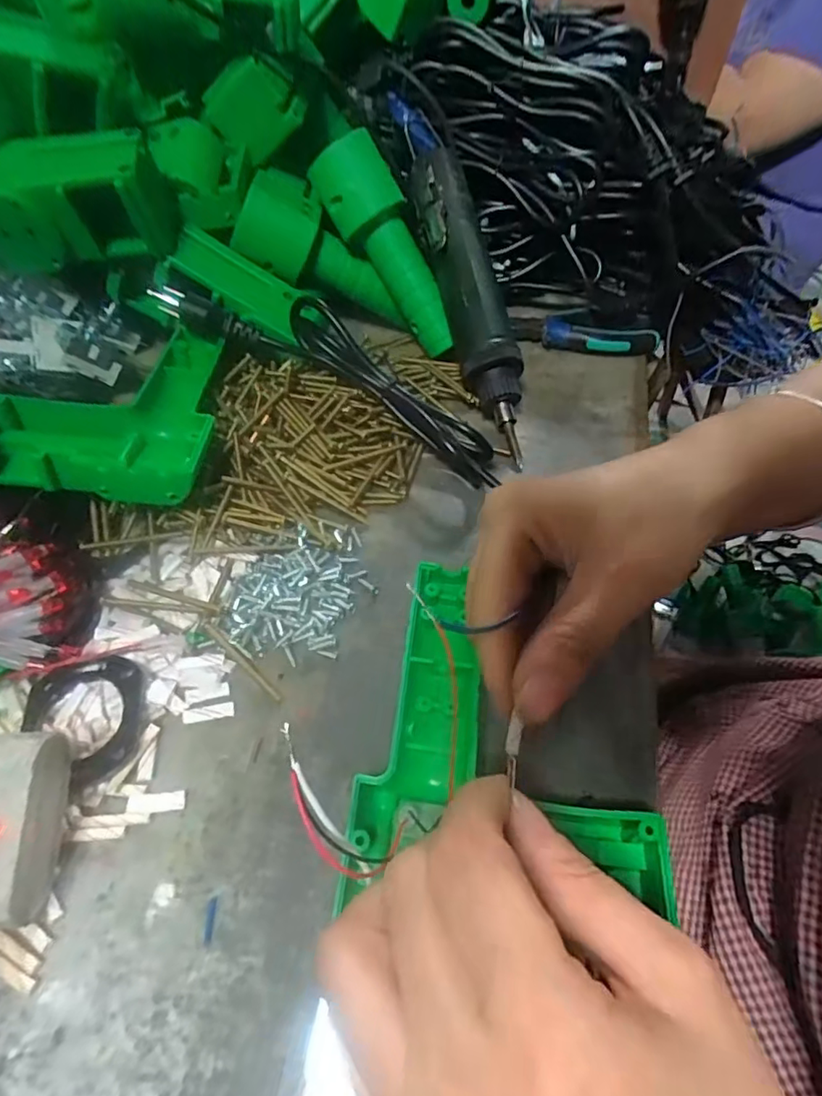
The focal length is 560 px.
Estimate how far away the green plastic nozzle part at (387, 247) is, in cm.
40.0
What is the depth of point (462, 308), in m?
0.371
